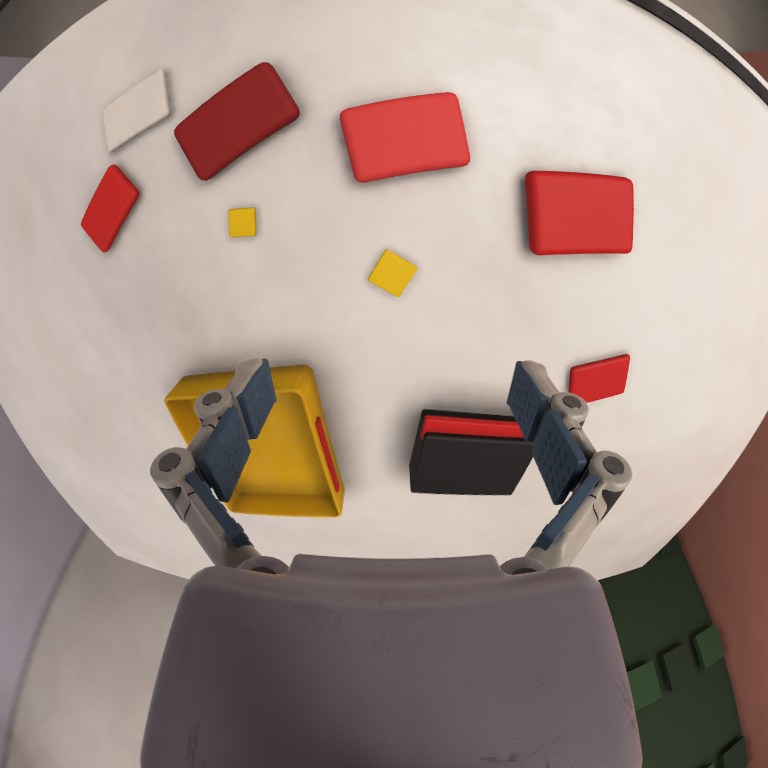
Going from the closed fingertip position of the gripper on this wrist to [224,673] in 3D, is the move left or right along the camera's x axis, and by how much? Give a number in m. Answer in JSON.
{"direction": "left", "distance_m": 0.026}

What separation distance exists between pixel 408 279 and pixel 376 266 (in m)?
0.032

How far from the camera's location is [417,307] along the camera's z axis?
0.311 m

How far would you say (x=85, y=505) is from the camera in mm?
609

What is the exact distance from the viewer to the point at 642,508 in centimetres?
53.7

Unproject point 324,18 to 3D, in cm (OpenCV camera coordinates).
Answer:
(-5.1, -31.5, 15.1)

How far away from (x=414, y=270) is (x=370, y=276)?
4.1 cm

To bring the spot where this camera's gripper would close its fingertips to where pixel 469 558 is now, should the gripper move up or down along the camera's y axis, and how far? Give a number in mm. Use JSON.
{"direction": "down", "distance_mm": 34}

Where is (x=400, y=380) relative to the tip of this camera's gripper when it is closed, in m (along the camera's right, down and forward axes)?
(0.015, -0.002, 0.218)

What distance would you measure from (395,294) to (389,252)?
4.1 cm

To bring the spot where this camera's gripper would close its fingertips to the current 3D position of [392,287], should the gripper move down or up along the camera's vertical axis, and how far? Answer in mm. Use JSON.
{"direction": "up", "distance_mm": 88}

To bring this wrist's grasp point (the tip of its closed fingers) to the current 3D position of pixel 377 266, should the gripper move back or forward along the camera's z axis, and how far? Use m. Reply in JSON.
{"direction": "forward", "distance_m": 0.144}

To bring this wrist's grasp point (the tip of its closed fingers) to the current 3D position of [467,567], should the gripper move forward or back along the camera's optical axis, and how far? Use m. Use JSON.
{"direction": "back", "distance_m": 0.089}

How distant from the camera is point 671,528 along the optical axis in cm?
62.7

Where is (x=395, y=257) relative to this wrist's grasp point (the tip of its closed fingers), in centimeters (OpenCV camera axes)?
(0.7, -11.2, 13.9)

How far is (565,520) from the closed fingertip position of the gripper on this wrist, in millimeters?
91

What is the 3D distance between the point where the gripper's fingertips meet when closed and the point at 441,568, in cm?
9.6

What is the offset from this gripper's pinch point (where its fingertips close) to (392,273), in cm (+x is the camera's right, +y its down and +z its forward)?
(0.4, -9.9, 14.7)

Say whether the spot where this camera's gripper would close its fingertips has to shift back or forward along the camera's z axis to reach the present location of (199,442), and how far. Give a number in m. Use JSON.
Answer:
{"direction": "back", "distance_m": 0.048}

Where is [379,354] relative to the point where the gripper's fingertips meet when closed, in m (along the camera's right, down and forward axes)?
(-0.008, -0.029, 0.201)
